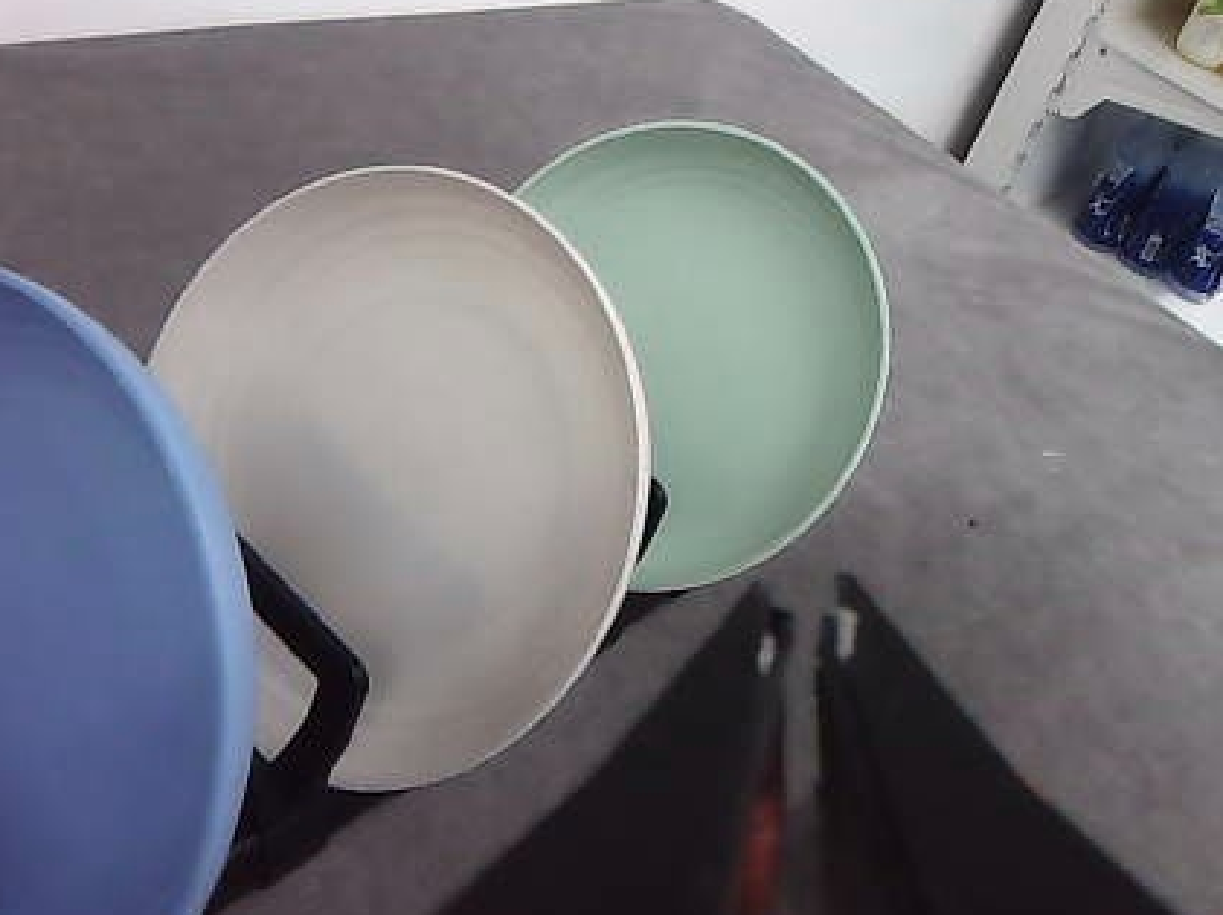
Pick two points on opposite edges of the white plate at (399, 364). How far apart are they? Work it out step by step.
Physical size ≈ 19.3 cm
Opposite edges: (316, 185), (545, 709)
Apparent size = √((545 - 316)² + (709 - 185)²) = 572 px
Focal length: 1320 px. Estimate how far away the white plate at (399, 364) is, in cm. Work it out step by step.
Depth = focal length · physical size / apparent size = 1320 · 19.3 / 572 = 44.5 cm
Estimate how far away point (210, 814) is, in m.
0.29
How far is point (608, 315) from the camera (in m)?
0.41
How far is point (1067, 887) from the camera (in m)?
0.08
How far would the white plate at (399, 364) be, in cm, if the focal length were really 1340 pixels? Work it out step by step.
Depth = focal length · physical size / apparent size = 1340 · 19.3 / 572 = 45.2 cm
